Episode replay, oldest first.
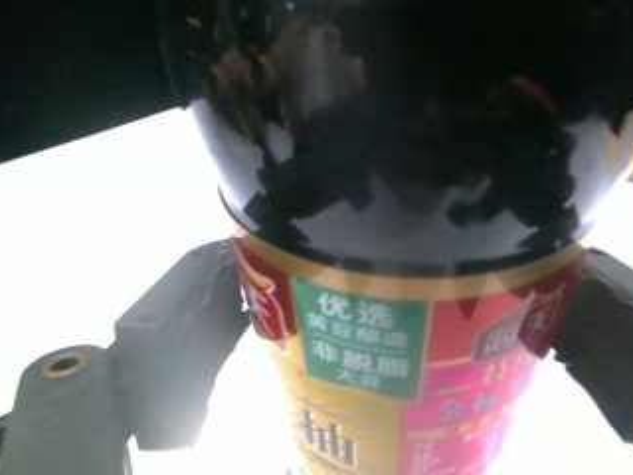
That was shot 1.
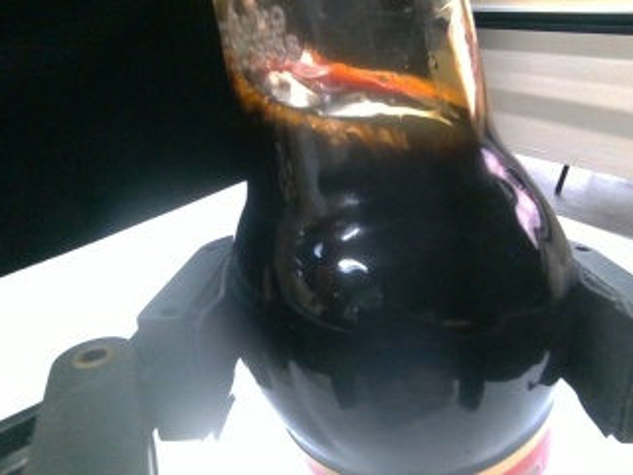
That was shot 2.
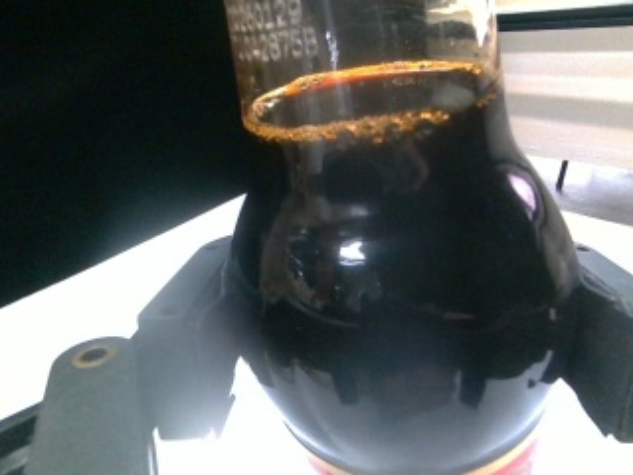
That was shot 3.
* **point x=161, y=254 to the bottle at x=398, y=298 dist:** 41.2 cm
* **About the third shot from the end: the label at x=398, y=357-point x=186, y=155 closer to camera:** the label at x=398, y=357
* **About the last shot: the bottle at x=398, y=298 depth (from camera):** 6.0 cm
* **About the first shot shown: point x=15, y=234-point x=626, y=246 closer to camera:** point x=626, y=246
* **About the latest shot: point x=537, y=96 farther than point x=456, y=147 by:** 123.7 cm
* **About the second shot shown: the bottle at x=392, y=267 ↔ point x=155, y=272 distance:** 34.7 cm
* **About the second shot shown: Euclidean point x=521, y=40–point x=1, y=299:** 141.5 cm
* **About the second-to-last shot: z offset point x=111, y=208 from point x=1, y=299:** 11.0 cm
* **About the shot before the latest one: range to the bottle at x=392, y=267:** 5.7 cm
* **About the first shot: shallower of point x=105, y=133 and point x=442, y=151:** point x=442, y=151
